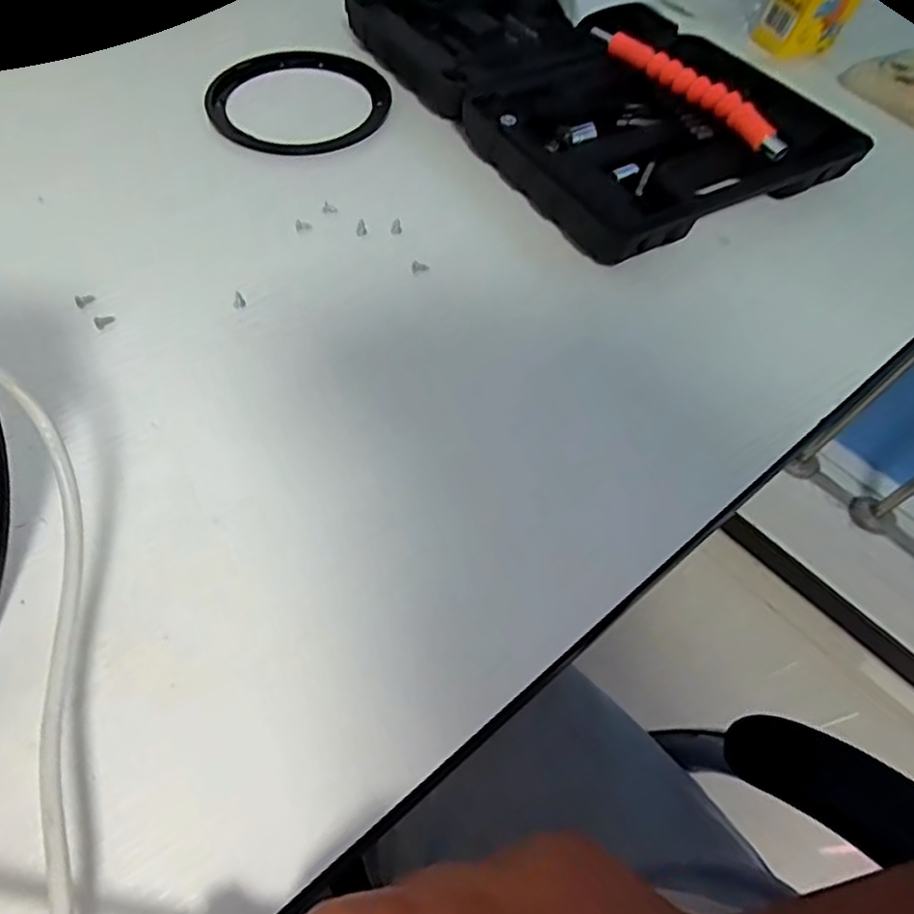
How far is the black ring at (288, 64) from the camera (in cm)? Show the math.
Edges: (204, 103), (391, 103)
Physical span: about 13.7 cm
Span in pixels = 391 - 204 = 187 px
Focal length: about 650 px
Distance from the camera = focal length * physical span / span in pixels = 650 * 13.7 / 187 = 47.6 cm
